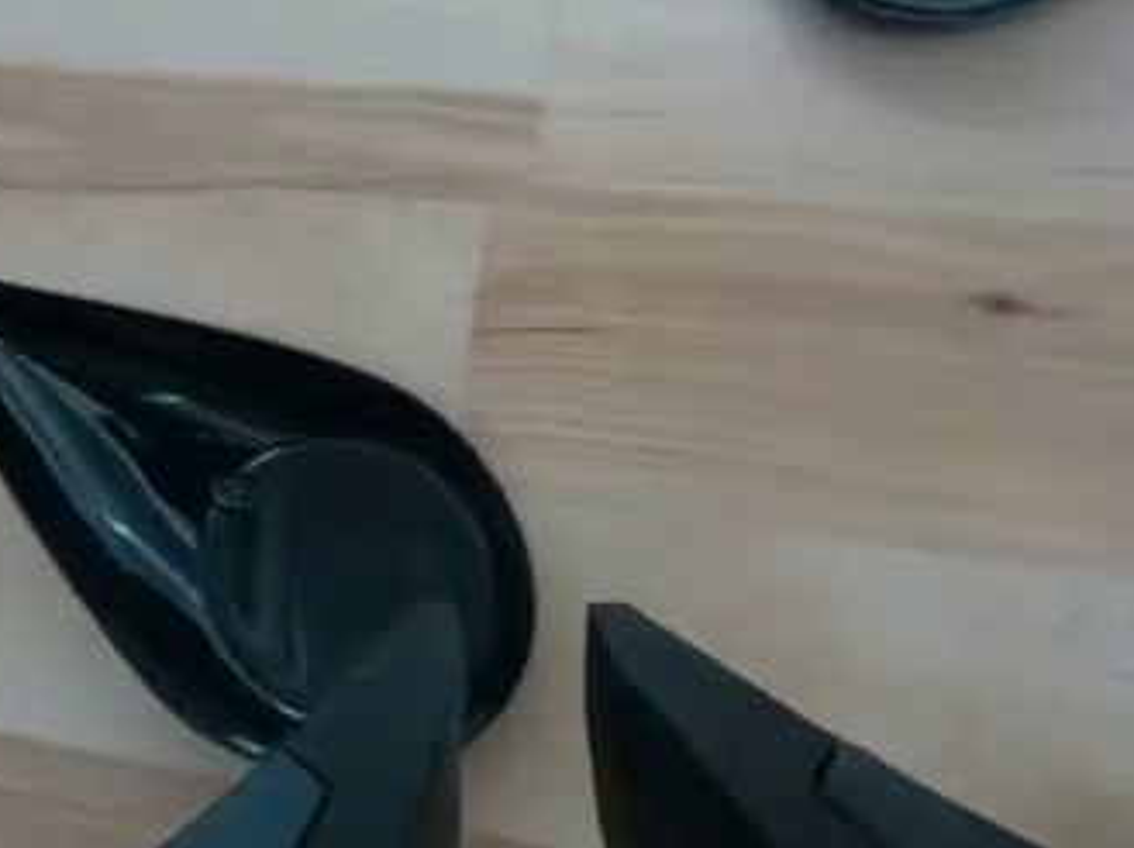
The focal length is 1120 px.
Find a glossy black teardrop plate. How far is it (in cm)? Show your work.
Location: (263, 508)
Edges: (144, 681), (235, 334)
Span in pixels = sqrt((235 - 144)^2 + (681 - 334)^2) = 359 px
True span: about 4.8 cm
Depth = focal length * true span / span in pixels = 1120 * 4.8 / 359 = 15.0 cm
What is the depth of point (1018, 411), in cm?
13.8
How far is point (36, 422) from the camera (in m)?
0.15
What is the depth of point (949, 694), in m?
0.14
